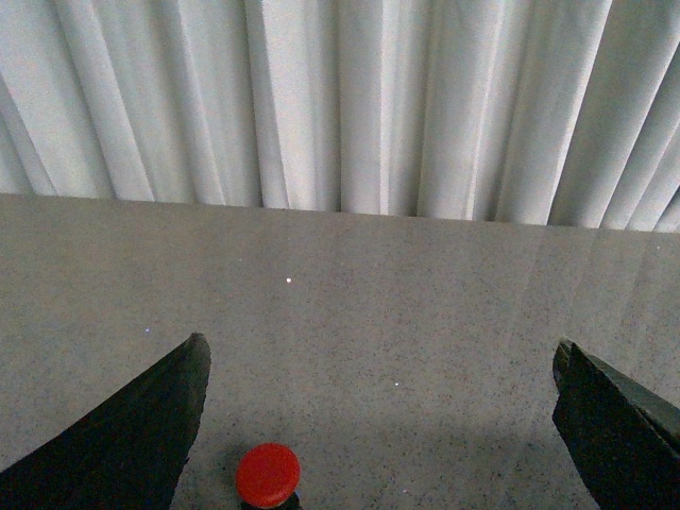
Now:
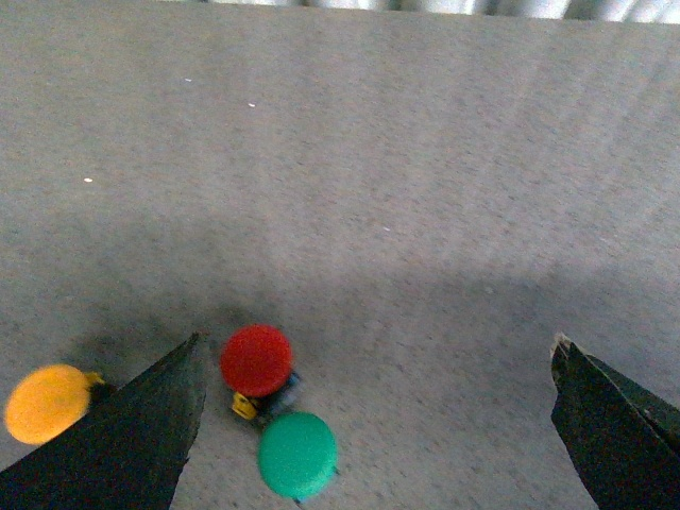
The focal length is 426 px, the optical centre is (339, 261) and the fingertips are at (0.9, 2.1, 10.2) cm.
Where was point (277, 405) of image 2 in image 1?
out of view
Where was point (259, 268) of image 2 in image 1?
[279, 411]
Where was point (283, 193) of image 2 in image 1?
[306, 349]
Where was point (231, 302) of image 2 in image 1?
[249, 440]
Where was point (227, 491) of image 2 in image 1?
out of view
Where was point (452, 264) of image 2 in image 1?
[457, 418]
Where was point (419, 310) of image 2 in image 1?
[425, 460]
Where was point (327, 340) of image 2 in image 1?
[336, 483]
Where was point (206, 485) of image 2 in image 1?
out of view
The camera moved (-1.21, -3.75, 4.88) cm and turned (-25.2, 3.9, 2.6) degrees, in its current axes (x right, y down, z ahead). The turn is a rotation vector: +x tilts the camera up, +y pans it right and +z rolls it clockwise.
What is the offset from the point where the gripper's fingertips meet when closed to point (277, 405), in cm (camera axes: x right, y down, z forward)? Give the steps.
Match in image 1: out of view, so can't triangulate
Depth by eye ~ 22.3 cm
Right of the camera = (x - centre x) * depth / focal length = (277 - 339) * 22.3 / 426 = -3.2 cm
Down from the camera = (y - centre y) * depth / focal length = (405 - 261) * 22.3 / 426 = 7.5 cm
Offset = (right, down, depth) - fingertips = (-3.2, 7.5, 22.3) - (0.9, 2.1, 10.2) = (-4.1, 5.4, 12.1) cm
Would closing now pinch that exact spot? no
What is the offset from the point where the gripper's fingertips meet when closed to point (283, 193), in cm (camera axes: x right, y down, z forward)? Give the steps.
Match in image 1: (306, 349)
Lens distortion: small
With the camera's turn undone = (306, 349) rotated by (25.2, -3.9, -2.6) degrees = (276, 161)
Shift in y = 161 - 193 = -32 px
Pixels from centre = 161 - 261 = -100 px
Depth = (focal length * move down - pixels from centre * move ahead) / shift = (426 * (-3.75) - (-100) * 4.88) / (-32) = (-1597.5 - (-488)) / (-32) = -1109.5 / (-32) = 34.7 cm
Right of the camera = (x - centre x) * depth / focal length = (283 - 339) * 34.7 / 426 = -4.6 cm
Down from the camera = (y - centre y) * depth / focal length = (193 - 261) * 34.7 / 426 = -5.5 cm
Offset = (right, down, depth) - fingertips = (-4.6, -5.5, 34.7) - (0.9, 2.1, 10.2) = (-5.5, -7.6, 24.5) cm
Would closing now pinch that exact spot? no
